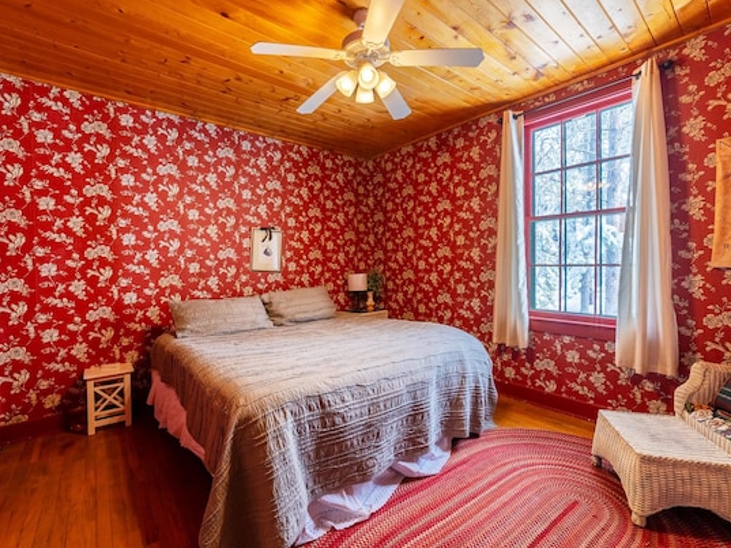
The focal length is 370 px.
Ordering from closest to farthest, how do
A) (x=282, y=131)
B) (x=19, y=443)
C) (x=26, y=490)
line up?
(x=26, y=490)
(x=19, y=443)
(x=282, y=131)

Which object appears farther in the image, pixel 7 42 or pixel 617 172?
pixel 617 172

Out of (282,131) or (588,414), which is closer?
(588,414)

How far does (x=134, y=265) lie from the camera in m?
2.81

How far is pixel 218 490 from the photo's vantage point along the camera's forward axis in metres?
1.32

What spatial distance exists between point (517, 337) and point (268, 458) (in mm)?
2251

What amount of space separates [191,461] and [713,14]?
12.6 ft

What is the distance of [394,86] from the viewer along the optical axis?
1950mm

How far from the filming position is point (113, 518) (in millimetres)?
1629

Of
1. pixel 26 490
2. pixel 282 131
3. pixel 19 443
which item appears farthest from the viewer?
pixel 282 131

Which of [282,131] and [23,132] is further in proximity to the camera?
[282,131]

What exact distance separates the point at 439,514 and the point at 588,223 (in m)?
2.28

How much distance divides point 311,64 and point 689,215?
8.22 ft

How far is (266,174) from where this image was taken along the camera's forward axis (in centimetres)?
356

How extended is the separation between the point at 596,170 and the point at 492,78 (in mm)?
1023

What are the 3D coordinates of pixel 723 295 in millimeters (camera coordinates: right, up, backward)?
(2048, -126, -2179)

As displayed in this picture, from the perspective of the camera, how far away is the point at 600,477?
1.97m

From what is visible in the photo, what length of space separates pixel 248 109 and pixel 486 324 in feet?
9.00

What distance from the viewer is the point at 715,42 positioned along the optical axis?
7.12 feet

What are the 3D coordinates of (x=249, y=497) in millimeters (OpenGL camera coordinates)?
(-448, -861, -1389)

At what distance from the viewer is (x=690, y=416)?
1.90 meters

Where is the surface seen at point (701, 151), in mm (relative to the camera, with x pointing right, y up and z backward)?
(1973, 720, -2237)

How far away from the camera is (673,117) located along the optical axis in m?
2.34
